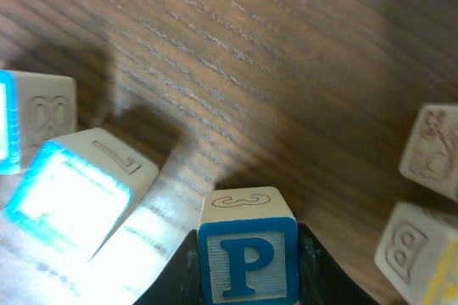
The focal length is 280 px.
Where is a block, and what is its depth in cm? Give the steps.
Pixel: (247, 233)
Opposite edges: (198, 245), (297, 245)
Apparent size = 297 - 198 = 99 px
Physical size ≈ 2.8 cm
Depth = focal length · physical size / apparent size = 280 · 2.8 / 99 = 7.9 cm
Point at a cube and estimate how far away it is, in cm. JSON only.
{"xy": [88, 178], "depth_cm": 8.2}
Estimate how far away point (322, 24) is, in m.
0.101
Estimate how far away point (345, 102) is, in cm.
10.7
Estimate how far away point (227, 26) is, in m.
0.101
